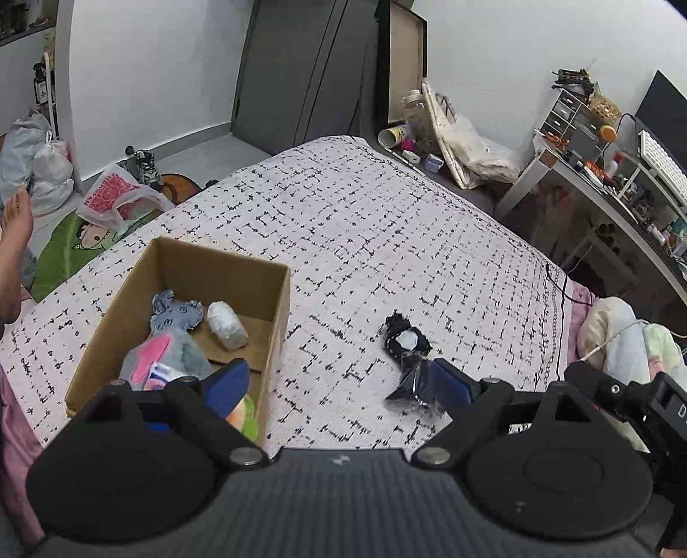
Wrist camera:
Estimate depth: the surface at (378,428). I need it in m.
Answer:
approximately 0.305 metres
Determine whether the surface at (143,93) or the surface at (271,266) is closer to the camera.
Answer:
the surface at (271,266)
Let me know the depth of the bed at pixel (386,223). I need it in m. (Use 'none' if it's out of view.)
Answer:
approximately 0.560 metres
